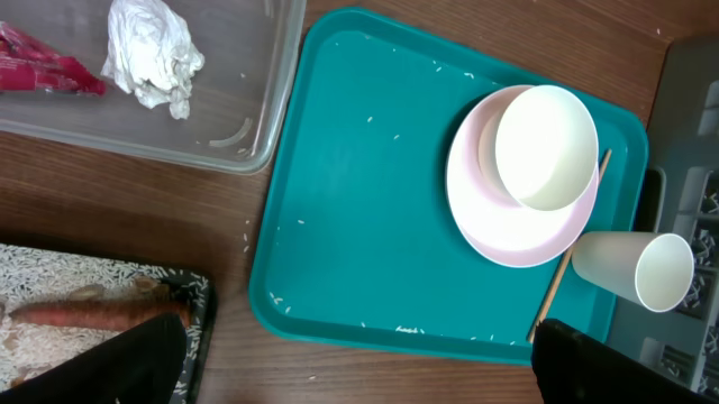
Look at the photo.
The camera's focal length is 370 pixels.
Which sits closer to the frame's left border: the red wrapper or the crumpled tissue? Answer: the red wrapper
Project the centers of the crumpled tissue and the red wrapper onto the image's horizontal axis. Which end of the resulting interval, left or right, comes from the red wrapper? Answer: left
